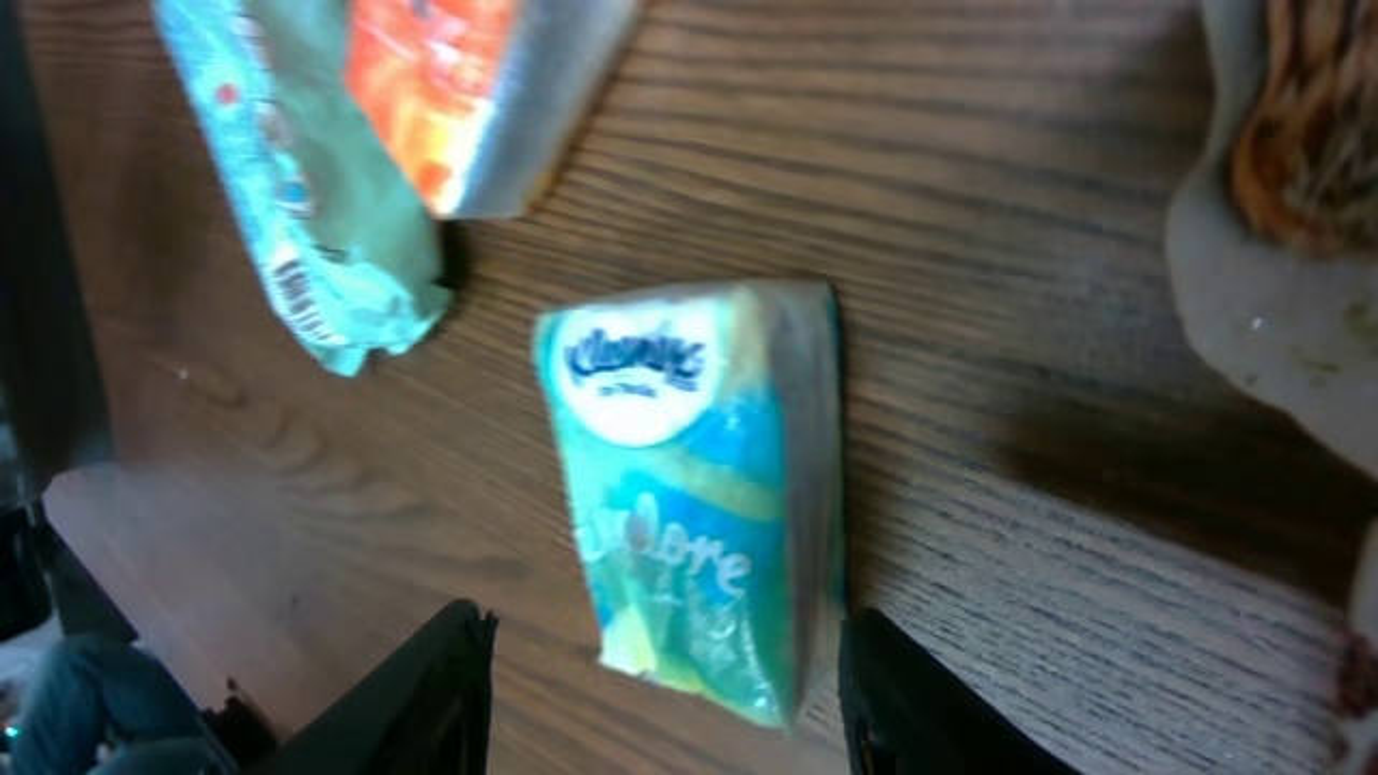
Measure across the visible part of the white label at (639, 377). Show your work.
Actual size: about 2.4 cm
Opposite edges: (632, 306), (647, 445)
Size in the image = sqrt((647 - 632)^2 + (445 - 306)^2) = 140 px
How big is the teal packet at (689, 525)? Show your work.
Actual size: about 7.1 cm
Opposite edges: (685, 286), (693, 691)
Size in the image = sqrt((693 - 685)^2 + (691 - 286)^2) = 405 px
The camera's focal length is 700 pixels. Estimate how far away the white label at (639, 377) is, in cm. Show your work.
Depth = focal length * actual size / size in the image = 700 * 2.4 / 140 = 12.0 cm
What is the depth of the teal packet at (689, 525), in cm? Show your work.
Depth = focal length * actual size / size in the image = 700 * 7.1 / 405 = 12.3 cm
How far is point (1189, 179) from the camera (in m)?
0.092
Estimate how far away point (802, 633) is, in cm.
11.7
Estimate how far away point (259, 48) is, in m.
0.159
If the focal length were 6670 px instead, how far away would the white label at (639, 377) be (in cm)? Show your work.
Depth = focal length * actual size / size in the image = 6670 * 2.4 / 140 = 114.3 cm
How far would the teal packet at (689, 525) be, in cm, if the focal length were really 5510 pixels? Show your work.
Depth = focal length * actual size / size in the image = 5510 * 7.1 / 405 = 96.6 cm
